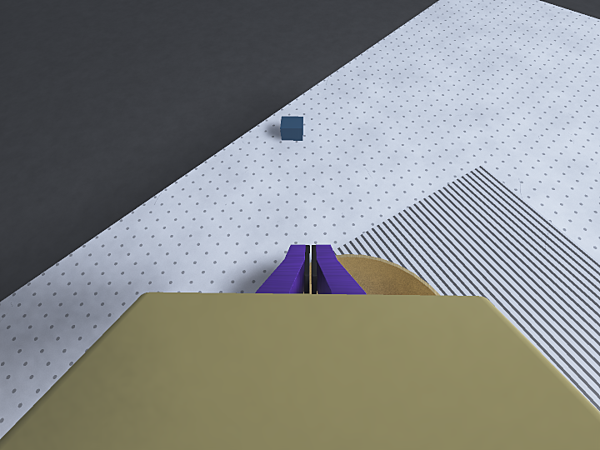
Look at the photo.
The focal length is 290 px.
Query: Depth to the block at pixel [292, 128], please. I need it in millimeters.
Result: The depth of the block at pixel [292, 128] is 426 millimeters.
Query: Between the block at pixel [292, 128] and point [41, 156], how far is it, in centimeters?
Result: The estimated distance from the block at pixel [292, 128] to point [41, 156] is 151.5 centimeters.
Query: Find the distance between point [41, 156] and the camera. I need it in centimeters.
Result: The z-distance from the camera to point [41, 156] is 133.6 centimeters.
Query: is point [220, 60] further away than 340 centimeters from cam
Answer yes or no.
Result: no
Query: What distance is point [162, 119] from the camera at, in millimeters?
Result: The camera is separated from point [162, 119] by 1430 millimeters.
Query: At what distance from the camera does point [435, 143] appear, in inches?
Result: Along the camera's viewing axis, point [435, 143] is 17.1 inches out.
